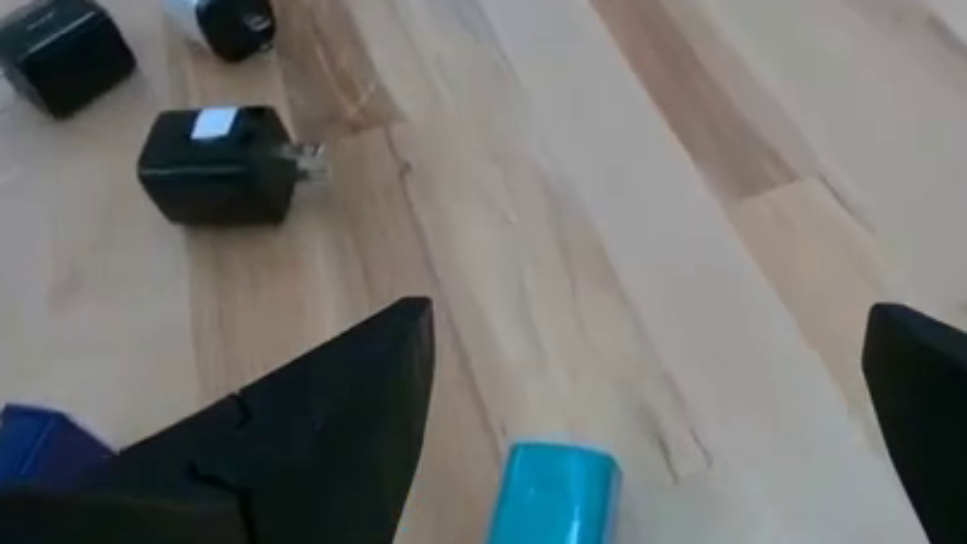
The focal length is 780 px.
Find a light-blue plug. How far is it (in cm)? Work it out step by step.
Pixel: (546, 521)
Opposite edges: (493, 513), (611, 543)
Apparent size = √((611 - 493)² + (543 - 513)²) = 122 px
True size ≈ 2.8 cm
Distance from the camera = focal length × true size / apparent size = 780 × 2.8 / 122 = 17.9 cm
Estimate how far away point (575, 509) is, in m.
0.180
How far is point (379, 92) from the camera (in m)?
0.309
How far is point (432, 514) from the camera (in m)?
0.208
